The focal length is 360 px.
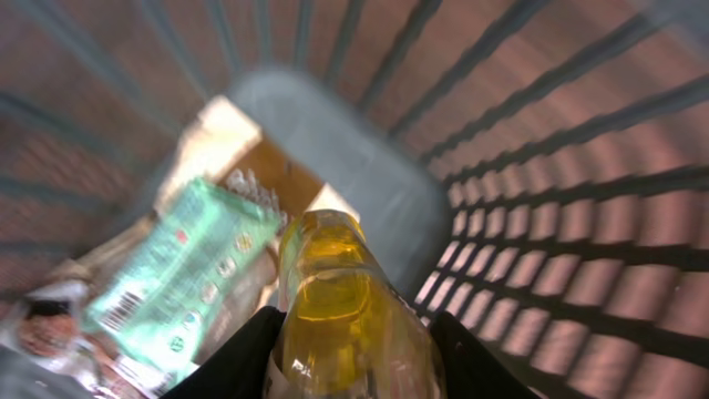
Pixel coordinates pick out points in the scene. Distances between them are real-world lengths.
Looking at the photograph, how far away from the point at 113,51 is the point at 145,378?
0.211 meters

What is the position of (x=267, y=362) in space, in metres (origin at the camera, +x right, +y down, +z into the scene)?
(-0.020, 0.036, 0.080)

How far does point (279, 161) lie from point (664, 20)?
24.3 cm

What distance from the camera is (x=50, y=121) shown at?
16.8cm

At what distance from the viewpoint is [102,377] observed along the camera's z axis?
0.811 feet

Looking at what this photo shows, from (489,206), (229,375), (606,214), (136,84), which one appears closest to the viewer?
(229,375)

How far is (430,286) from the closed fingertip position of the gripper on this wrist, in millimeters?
212

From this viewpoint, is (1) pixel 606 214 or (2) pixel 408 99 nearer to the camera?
(1) pixel 606 214

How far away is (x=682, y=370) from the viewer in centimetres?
12.4

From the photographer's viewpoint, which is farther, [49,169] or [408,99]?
[408,99]

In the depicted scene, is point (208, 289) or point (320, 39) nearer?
point (208, 289)

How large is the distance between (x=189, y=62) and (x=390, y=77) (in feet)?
0.431

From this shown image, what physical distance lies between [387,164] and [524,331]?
0.179m

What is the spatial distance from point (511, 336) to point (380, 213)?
154 mm

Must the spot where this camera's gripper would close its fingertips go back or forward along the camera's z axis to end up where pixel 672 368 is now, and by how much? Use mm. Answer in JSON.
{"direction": "forward", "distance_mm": 31}

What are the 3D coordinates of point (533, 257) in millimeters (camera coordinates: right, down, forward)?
(107, 35, 216)

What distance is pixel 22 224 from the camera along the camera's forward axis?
0.194 m

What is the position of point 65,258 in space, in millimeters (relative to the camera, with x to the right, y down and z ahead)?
(-202, 41, 248)

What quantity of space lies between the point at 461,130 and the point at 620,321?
0.143 metres

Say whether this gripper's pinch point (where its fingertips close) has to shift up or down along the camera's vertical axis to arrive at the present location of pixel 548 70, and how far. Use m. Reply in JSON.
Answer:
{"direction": "up", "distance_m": 0.094}

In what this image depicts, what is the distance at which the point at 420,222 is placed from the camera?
0.327 meters

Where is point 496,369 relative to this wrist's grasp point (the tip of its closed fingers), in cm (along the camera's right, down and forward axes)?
(2.6, -0.4, -3.2)

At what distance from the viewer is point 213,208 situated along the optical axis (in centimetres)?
24.9

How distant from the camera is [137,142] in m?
0.238

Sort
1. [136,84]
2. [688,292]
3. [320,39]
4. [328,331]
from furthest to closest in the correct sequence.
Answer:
[320,39]
[136,84]
[688,292]
[328,331]

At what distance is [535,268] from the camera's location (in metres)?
0.210

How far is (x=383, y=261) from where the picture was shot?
1.046 ft
